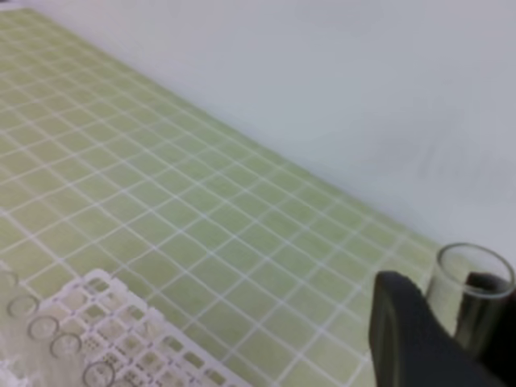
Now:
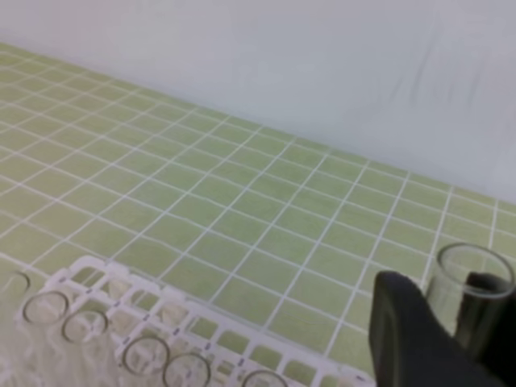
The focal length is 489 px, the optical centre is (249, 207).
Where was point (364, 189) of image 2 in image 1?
[362, 239]
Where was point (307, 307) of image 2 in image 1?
[275, 339]
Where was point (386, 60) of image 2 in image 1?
[402, 129]
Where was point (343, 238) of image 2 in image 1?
[327, 282]
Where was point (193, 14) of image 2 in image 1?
[244, 54]
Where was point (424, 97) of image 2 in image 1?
[431, 167]
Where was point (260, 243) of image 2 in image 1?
[252, 274]
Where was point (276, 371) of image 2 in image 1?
out of view
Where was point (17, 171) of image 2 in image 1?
[69, 172]
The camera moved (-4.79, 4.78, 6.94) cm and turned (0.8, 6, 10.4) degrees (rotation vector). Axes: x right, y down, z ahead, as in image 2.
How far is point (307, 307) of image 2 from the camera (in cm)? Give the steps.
Same point in image 1: (275, 339)
Lens distortion: small
Without the rotation = (275, 339) rotated by (-0.8, -6, -10.4) degrees = (248, 344)
Parallax in x = 248 - 307 = -59 px
Pixels from centre = 248 - 249 = -1 px
Depth = (focal length * move right - pixels from centre * move ahead) / parallax = (489 * (-4.79) - (-1) * 6.94) / (-59) = (-2342.31 - (-6.94)) / (-59) = -2335.37 / (-59) = 39.6 cm
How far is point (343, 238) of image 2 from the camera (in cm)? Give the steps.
Same point in image 1: (327, 282)
Lens distortion: small
Without the rotation = (327, 282) rotated by (-0.8, -6, -10.4) degrees = (288, 277)
Parallax in x = 288 - 343 = -55 px
Pixels from centre = 288 - 249 = 39 px
Depth = (focal length * move right - pixels from centre * move ahead) / parallax = (489 * (-4.79) - 39 * 6.94) / (-55) = (-2342.31 - 270.66) / (-55) = -2612.97 / (-55) = 47.5 cm
